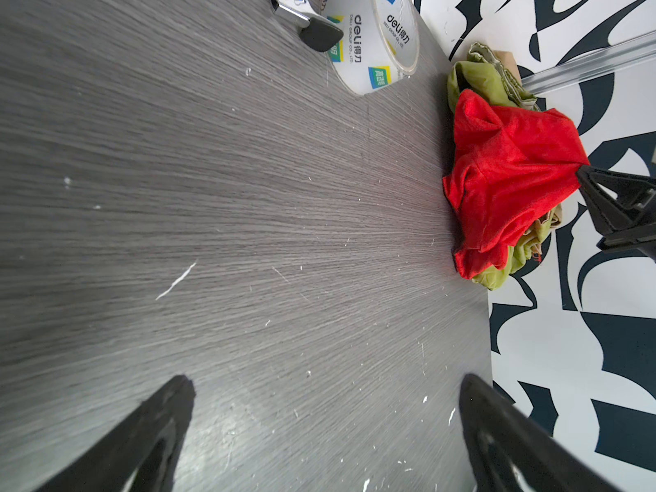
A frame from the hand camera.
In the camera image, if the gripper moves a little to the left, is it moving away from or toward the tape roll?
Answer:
Away from.
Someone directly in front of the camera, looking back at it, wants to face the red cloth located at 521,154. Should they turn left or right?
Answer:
Left.
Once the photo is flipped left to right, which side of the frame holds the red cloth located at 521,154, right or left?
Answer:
Left.
